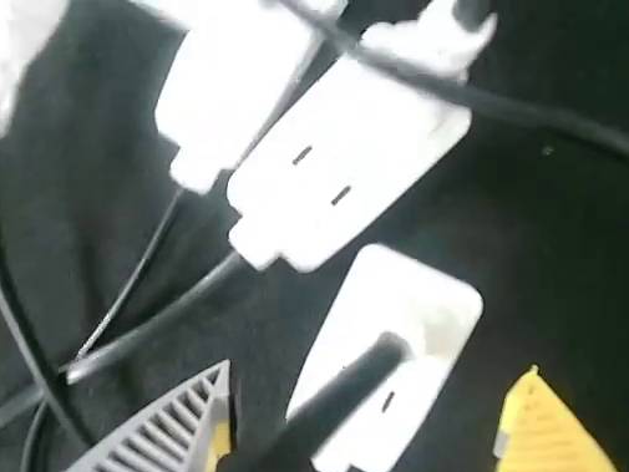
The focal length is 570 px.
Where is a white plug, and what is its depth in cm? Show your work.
Position in the image: (245, 52)
Opposite edges: (175, 60), (269, 118)
Apparent size = √((269 - 175)² + (118 - 60)²) = 110 px
Physical size ≈ 2.2 cm
Depth = focal length × physical size / apparent size = 570 × 2.2 / 110 = 11.4 cm
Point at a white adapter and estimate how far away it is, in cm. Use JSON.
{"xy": [361, 136], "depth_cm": 11.5}
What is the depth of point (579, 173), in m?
0.13
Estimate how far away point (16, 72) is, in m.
0.11
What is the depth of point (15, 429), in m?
0.16
